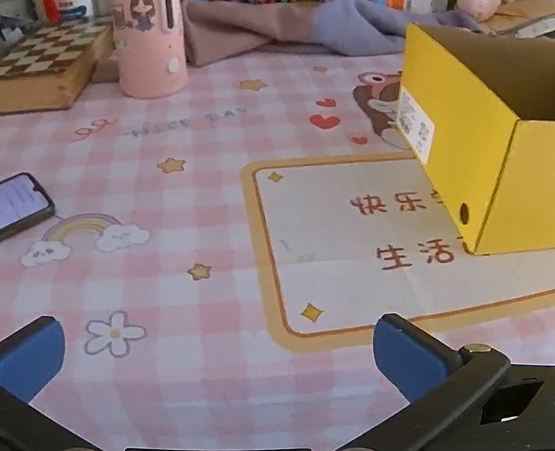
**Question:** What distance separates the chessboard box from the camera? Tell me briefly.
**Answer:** That's 20.5 inches.

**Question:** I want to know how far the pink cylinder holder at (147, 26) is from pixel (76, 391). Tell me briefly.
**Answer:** I'd say 16.2 inches.

